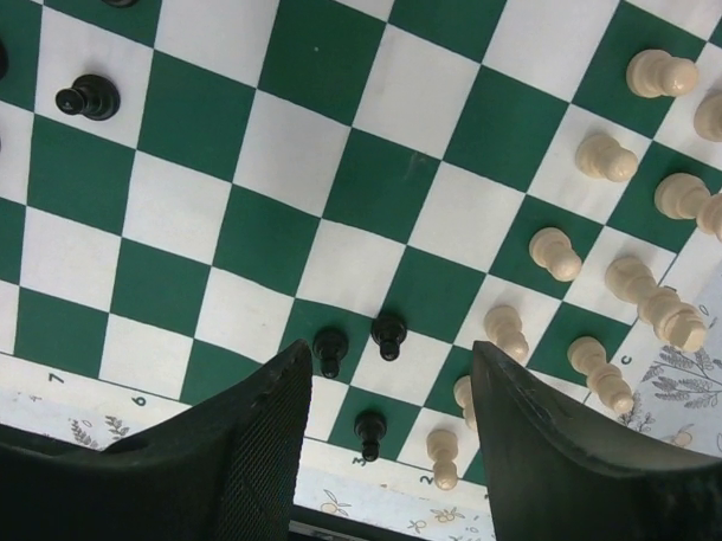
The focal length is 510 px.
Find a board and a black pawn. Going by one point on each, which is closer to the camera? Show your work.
Board: at (322, 178), depth ≈ 19.9 cm
Black pawn: at (89, 100), depth ≈ 17.3 cm
Compare the depths: 17.3 < 19.9
Closer: black pawn
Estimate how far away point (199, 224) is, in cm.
20.6
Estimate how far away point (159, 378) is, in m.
0.236
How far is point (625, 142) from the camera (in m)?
0.198
